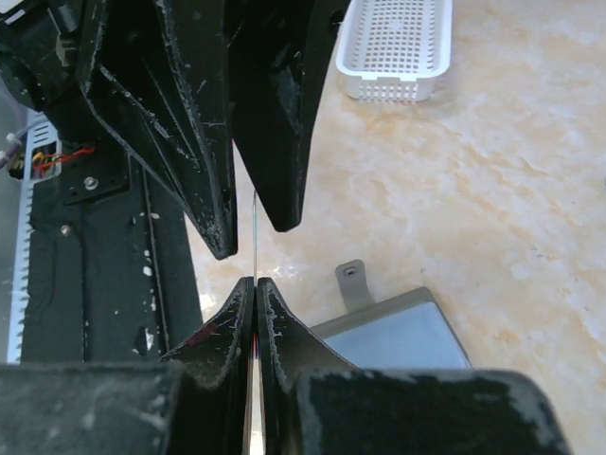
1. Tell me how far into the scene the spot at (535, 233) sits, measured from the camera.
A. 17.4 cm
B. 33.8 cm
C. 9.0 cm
B. 33.8 cm
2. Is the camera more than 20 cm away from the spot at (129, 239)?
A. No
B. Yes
B. Yes
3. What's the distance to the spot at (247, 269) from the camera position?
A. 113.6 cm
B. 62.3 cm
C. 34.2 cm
C. 34.2 cm
